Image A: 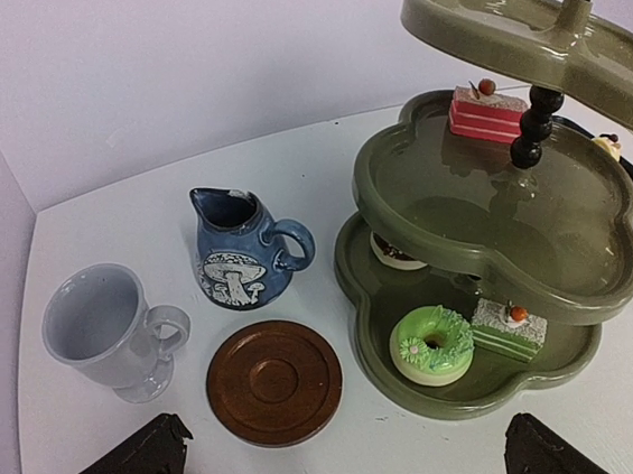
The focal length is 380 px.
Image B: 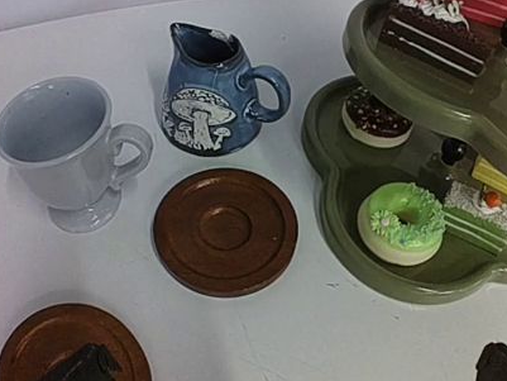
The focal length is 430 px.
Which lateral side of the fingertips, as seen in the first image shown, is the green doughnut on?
Right
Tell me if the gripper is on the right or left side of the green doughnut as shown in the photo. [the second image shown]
Left
